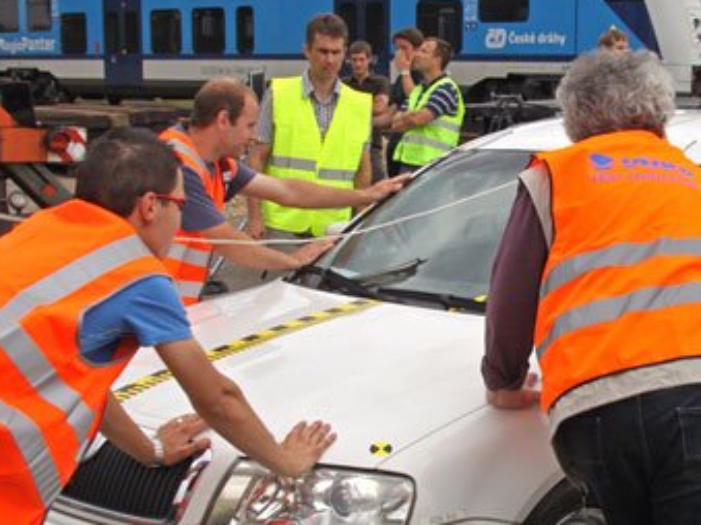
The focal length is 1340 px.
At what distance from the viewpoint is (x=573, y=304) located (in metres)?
3.17

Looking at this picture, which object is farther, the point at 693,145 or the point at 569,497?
the point at 693,145

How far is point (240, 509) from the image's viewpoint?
3377 mm

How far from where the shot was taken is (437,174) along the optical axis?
5064mm

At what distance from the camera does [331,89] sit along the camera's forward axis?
6935mm

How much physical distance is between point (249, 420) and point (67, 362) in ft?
1.51

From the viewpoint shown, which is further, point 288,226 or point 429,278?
point 288,226

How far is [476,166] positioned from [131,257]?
7.49ft

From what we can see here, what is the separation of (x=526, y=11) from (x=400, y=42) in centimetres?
1035

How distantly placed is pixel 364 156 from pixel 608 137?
3.81 meters

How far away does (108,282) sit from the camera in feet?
9.33

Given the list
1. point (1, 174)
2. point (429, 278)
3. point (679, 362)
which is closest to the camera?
point (679, 362)

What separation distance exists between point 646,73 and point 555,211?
46cm

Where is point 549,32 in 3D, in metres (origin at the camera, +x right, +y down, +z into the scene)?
(2.97, -3.44, 20.10)

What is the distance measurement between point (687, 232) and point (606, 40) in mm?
5023

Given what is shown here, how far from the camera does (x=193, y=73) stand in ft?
86.0

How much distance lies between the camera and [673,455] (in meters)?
3.05

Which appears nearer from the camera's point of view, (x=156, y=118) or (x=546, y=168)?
(x=546, y=168)

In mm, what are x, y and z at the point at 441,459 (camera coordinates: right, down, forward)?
(229, 500, 3374)

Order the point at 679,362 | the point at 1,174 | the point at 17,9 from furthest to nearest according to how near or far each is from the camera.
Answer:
the point at 17,9, the point at 1,174, the point at 679,362

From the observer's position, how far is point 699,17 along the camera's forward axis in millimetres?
19438

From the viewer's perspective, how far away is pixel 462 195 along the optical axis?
4.83 metres

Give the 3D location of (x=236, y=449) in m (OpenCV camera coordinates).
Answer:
(-0.28, 0.46, 3.31)
